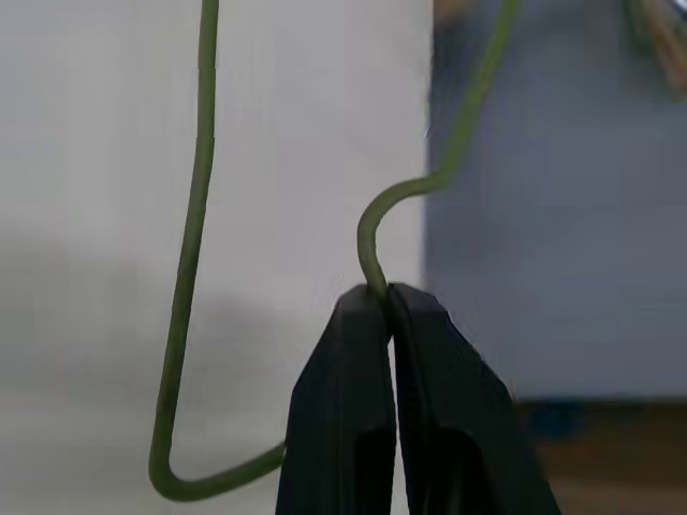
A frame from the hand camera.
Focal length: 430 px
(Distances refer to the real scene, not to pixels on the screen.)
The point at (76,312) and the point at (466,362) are 0.12 m apart.
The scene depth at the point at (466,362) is 0.07 m.
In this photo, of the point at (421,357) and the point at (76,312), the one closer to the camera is the point at (421,357).
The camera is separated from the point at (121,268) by 0.14 m.
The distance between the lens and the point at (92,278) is 0.14 m.
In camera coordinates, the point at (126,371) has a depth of 0.13 m.
